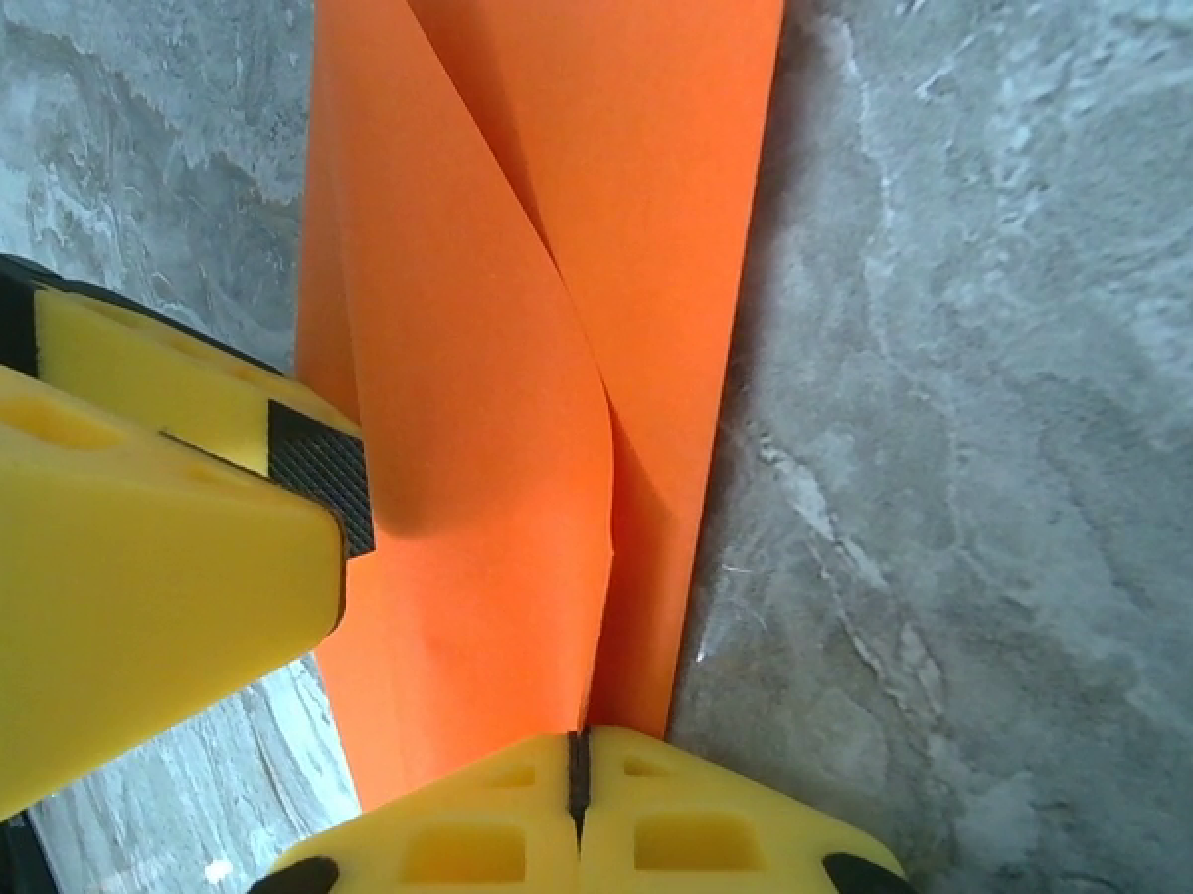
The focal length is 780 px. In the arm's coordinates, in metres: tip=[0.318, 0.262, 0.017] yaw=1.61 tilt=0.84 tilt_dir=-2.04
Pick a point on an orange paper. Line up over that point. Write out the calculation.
Orange paper: pixel (531, 167)
Going straight down, the gripper lands at: (607, 758)
Offset right in the image ≈ -0.005 m
Offset up in the image ≈ 0.072 m
Image right, in the arm's axes = (cos(yaw), sin(yaw)) = (cos(1.61), sin(1.61)) = (-0.039, 0.999)
Image up, in the arm's axes = (-sin(yaw), cos(yaw)) = (-0.999, -0.039)
Move = offset right × image right + offset up × image up = -0.005 × (-0.039, 0.999) + 0.072 × (-0.999, -0.039) = (-0.072, -0.008) m
Goal = tip + move = (0.318, 0.262) + (-0.072, -0.008) = (0.246, 0.254) m
Length of the move = √((-0.072)² + (-0.008)²) = 0.072 m
Already lined up (within 0.02 m)? 0.072 ≥ 0.02, so no
